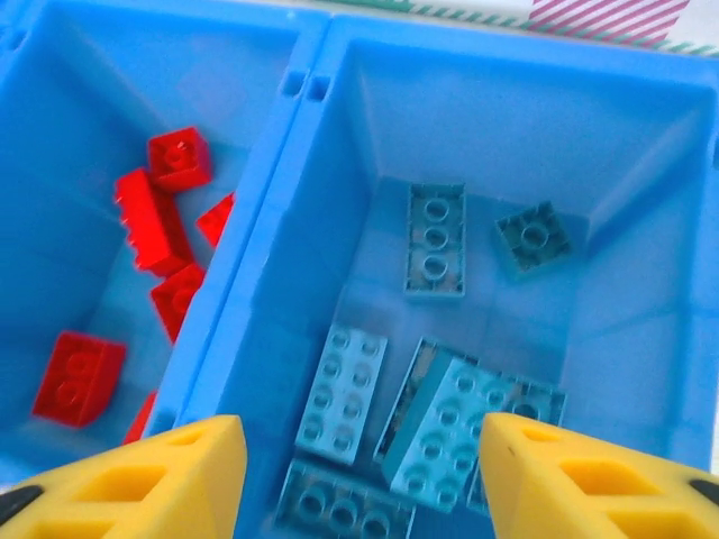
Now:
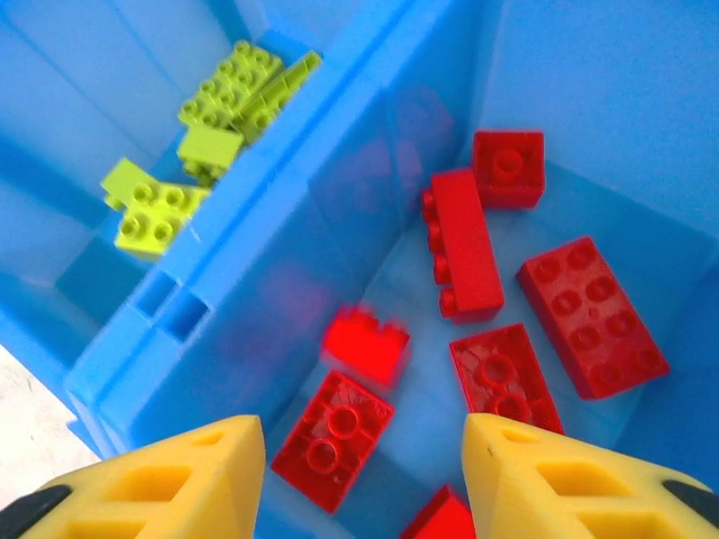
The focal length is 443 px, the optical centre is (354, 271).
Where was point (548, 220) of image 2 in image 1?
[228, 186]
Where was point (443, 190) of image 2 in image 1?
[124, 187]
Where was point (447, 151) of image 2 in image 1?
[133, 158]
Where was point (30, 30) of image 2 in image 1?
out of view
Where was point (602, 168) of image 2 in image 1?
[246, 139]
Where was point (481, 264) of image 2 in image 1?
[153, 230]
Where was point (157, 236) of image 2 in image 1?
out of view
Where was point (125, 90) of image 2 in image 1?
out of view
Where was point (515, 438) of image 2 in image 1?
on the gripper
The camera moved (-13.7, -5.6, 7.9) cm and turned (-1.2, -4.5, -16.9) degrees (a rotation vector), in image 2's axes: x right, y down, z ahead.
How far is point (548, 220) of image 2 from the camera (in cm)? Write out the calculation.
Match in image 1: (228, 186)
Lens distortion: small
Corrected for the turn = (228, 186) rotated by (1.2, 4.5, 16.9) degrees = (295, 150)
Disparity in x = 295 - 548 = -253 px
Pixels from centre = 295 - 354 = -59 px
Depth = (focal length * move right - pixels from centre * move ahead) / disparity = (443 * (-13.7) - (-59) * 7.9) / (-253) = (-6069.1 - (-466.1)) / (-253) = -5603 / (-253) = 22.1 cm
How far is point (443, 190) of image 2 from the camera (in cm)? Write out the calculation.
Match in image 1: (124, 187)
Lens distortion: small
Corrected for the turn = (124, 187) rotated by (1.2, 4.5, 16.9) degrees = (199, 124)
Disparity in x = 199 - 443 = -244 px
Pixels from centre = 199 - 354 = -155 px
Depth = (focal length * move right - pixels from centre * move ahead) / disparity = (443 * (-13.7) - (-155) * 7.9) / (-244) = (-6069.1 - (-1224.5)) / (-244) = -4844.6 / (-244) = 19.9 cm
